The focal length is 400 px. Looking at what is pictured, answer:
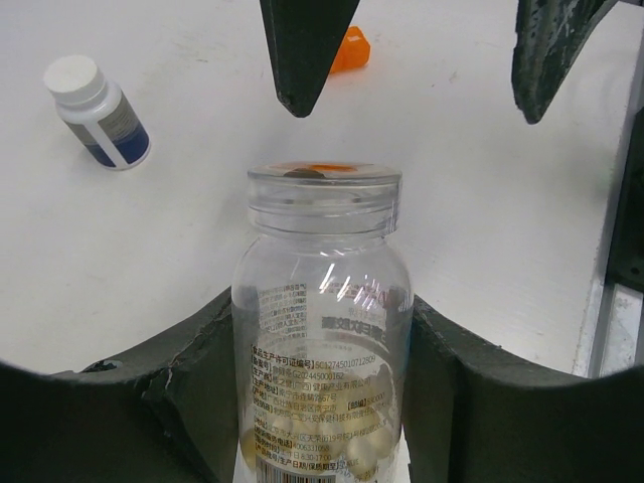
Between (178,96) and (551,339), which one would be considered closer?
(551,339)

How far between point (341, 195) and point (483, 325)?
0.25 m

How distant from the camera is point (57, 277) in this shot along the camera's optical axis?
311 mm

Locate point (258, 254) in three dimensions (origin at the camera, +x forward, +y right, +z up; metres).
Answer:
(0.099, -0.016, -0.002)

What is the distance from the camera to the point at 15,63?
41.4 centimetres

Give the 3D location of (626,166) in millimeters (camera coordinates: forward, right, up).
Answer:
(353, 275, 71)

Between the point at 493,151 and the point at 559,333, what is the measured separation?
0.17m

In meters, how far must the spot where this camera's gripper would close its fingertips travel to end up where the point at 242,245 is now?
0.19

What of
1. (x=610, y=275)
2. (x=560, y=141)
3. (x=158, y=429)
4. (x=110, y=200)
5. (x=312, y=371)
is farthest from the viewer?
(x=560, y=141)

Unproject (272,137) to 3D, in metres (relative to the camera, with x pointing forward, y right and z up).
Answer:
(0.369, -0.047, 0.101)

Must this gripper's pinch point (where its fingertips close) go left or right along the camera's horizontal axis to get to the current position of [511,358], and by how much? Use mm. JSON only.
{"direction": "right", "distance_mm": 38}

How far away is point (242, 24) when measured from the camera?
0.44 m

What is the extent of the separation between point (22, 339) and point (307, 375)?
0.977ft

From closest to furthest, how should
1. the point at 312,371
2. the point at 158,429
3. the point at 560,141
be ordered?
1. the point at 158,429
2. the point at 312,371
3. the point at 560,141

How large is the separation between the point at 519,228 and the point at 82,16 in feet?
1.71

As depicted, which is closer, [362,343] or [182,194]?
[362,343]

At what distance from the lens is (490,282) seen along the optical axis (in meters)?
0.31

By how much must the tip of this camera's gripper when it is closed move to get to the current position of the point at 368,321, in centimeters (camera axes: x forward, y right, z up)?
(-5.6, 1.1, 0.0)

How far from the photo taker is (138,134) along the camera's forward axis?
34.1 centimetres

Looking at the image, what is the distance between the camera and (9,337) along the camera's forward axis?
290mm

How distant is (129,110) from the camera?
325mm

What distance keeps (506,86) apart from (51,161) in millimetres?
446

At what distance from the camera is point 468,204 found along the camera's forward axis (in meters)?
0.34

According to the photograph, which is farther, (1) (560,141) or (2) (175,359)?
(1) (560,141)

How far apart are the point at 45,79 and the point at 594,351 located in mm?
447

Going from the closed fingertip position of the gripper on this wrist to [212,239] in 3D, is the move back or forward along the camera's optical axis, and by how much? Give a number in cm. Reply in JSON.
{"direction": "forward", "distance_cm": 17.5}

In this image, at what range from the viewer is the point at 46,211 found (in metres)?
0.34
